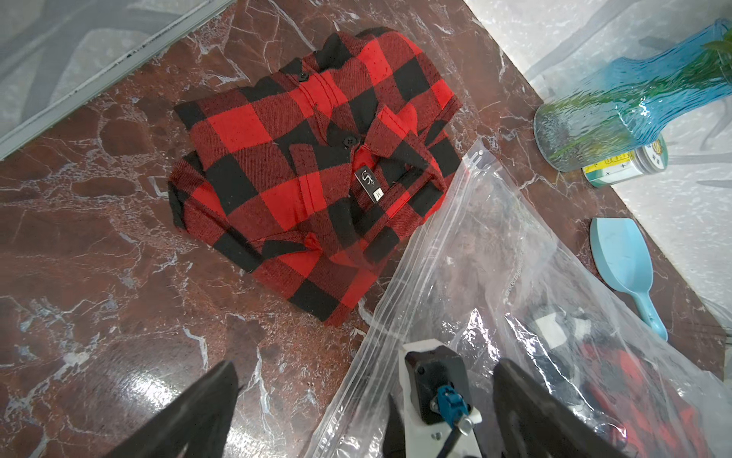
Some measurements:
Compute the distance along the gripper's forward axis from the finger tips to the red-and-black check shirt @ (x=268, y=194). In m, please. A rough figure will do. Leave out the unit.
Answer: 0.15
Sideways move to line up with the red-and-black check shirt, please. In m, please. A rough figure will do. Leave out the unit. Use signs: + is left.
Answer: 0.08
